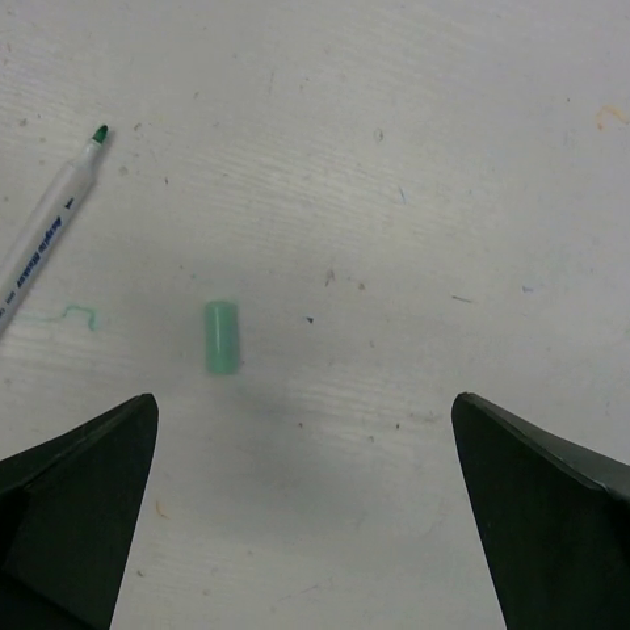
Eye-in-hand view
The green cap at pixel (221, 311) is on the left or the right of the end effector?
Left.

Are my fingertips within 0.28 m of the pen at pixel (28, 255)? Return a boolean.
True

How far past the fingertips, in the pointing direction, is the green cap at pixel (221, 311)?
Approx. 64 mm.

